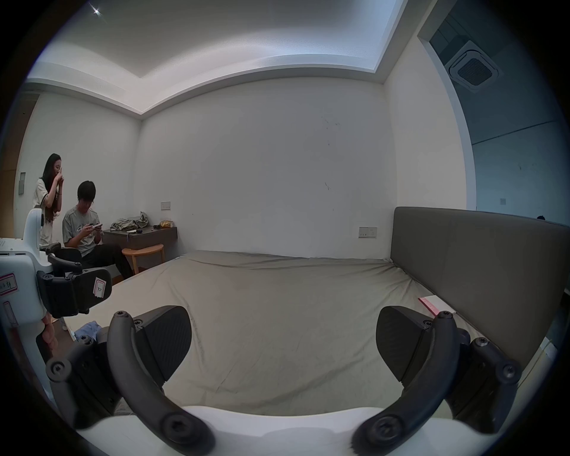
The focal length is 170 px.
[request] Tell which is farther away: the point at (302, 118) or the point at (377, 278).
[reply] point at (302, 118)
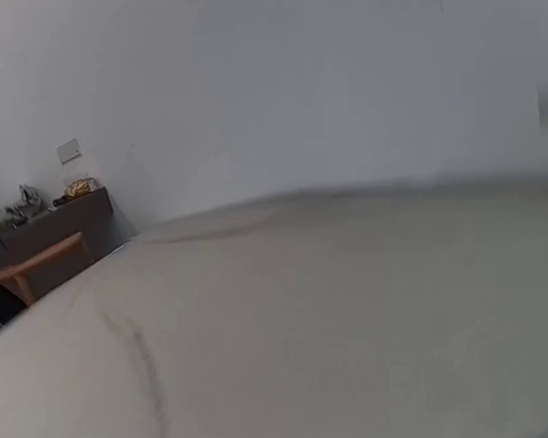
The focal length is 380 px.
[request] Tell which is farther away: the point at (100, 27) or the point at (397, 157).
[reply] point at (100, 27)
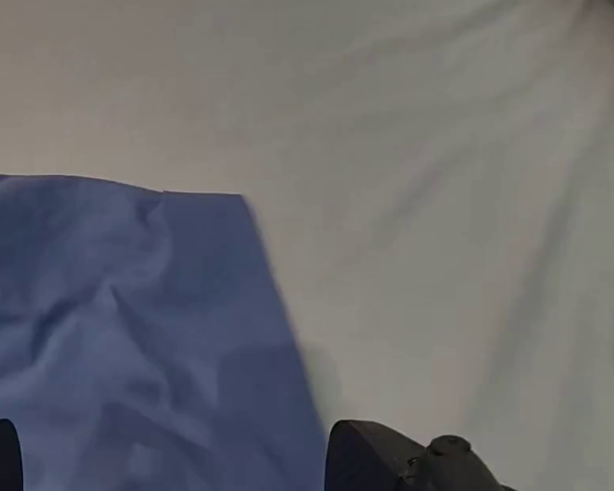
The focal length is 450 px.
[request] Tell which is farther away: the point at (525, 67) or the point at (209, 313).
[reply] point at (525, 67)
